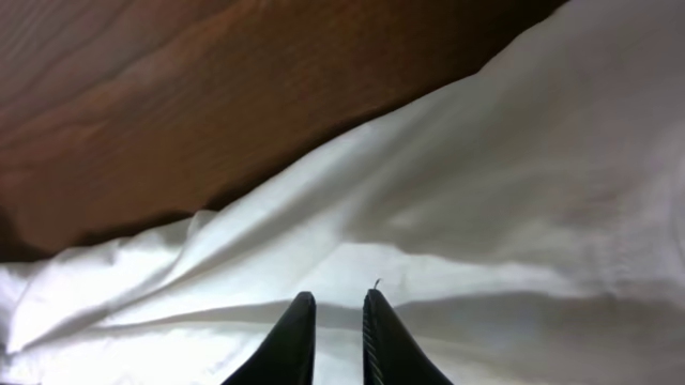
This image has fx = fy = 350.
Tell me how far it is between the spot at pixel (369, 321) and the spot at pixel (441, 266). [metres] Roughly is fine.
0.05 metres
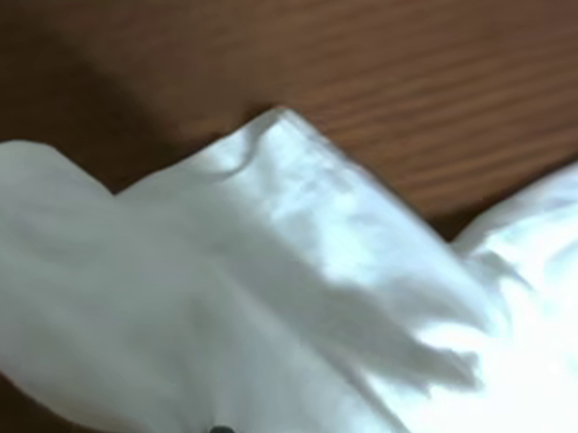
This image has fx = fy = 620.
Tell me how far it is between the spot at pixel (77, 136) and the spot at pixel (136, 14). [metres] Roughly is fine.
0.05 metres
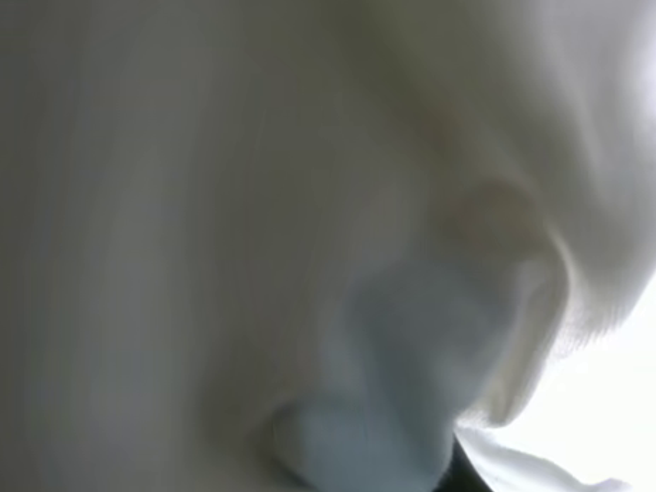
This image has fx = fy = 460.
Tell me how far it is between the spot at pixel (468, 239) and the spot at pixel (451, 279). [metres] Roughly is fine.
0.01 metres
